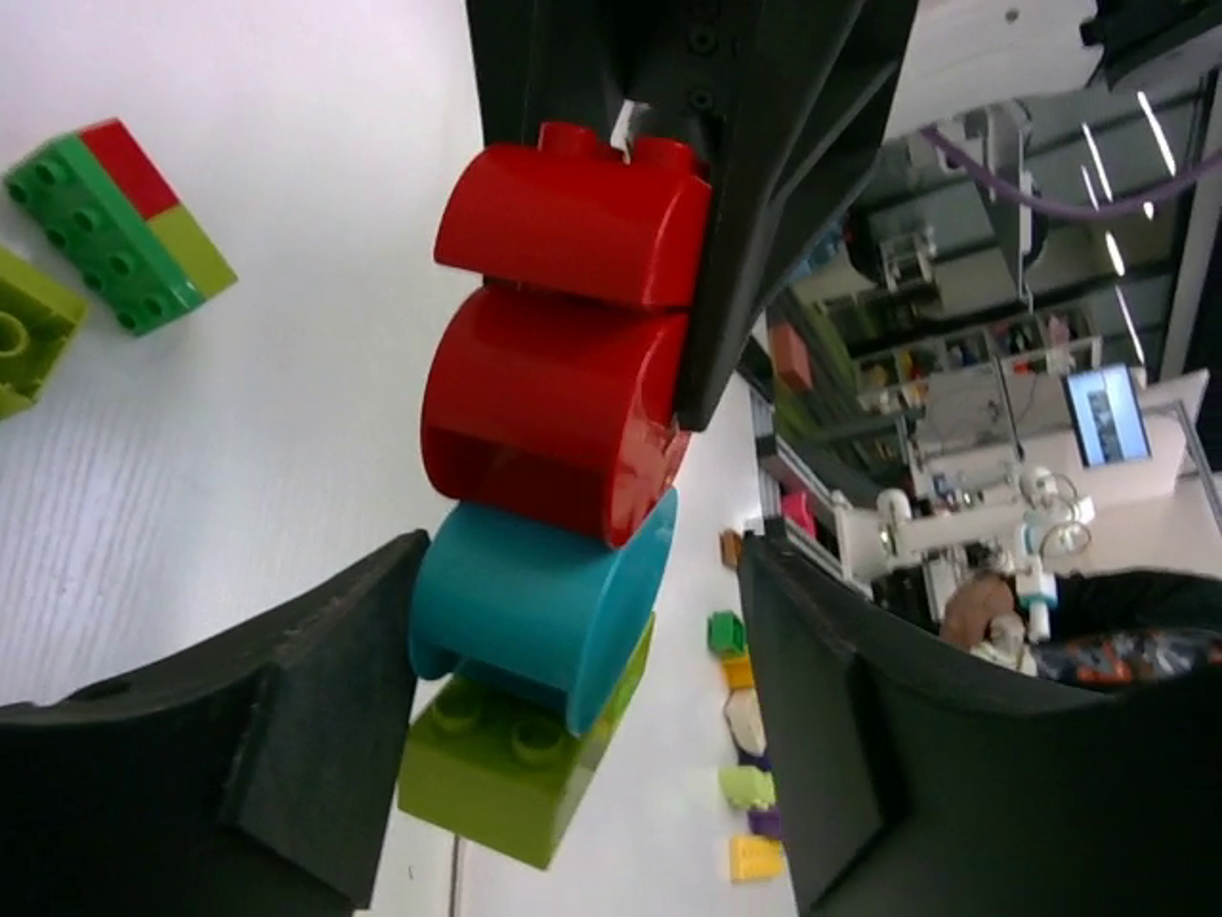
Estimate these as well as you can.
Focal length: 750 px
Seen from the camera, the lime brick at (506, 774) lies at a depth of 12 centimeters.
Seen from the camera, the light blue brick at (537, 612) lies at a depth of 11 centimeters.
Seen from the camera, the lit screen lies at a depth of 279 centimeters.
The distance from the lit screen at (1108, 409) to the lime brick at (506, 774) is 326 centimeters.
